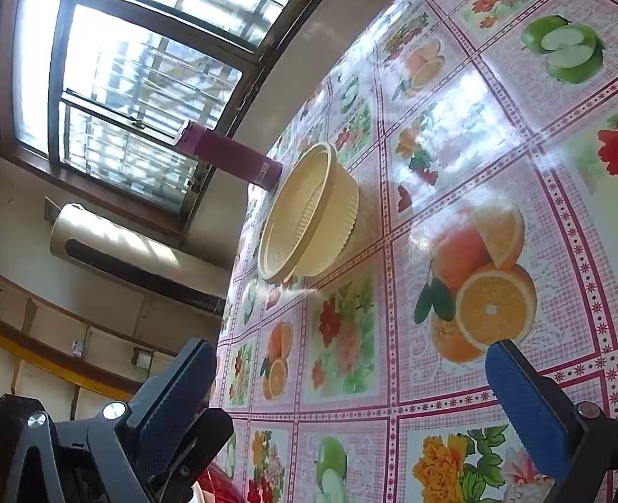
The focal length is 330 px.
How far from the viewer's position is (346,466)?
0.598 ft

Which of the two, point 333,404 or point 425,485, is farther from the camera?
point 333,404

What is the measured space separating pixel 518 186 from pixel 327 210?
0.145 meters

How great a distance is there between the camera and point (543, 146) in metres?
0.134

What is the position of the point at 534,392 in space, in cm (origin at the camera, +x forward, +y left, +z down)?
(6.6, -5.9, 3.8)

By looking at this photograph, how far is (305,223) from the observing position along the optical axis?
1.213 feet

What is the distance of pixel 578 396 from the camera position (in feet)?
0.272

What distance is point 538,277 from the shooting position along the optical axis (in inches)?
4.70

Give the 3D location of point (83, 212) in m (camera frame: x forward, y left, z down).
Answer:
(1.740, 1.483, -0.240)

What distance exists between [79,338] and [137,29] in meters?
1.787

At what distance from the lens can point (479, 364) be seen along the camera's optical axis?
13.2cm

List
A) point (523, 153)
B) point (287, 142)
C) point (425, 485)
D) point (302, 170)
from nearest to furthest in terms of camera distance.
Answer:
point (425, 485) < point (523, 153) < point (302, 170) < point (287, 142)

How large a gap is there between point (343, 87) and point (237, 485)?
60.1 cm

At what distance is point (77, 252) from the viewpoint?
165.9 cm

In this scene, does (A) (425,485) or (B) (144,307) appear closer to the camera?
(A) (425,485)

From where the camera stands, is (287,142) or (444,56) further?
(287,142)

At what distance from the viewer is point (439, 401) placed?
0.144m

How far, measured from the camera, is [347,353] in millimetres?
232

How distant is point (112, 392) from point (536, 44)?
92.19 inches

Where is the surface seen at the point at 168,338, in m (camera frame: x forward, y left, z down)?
(2.033, 0.974, 0.588)

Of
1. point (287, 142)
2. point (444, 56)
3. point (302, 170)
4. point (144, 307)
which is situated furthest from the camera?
point (144, 307)

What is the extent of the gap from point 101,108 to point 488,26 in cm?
195.9

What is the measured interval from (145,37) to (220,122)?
613 mm
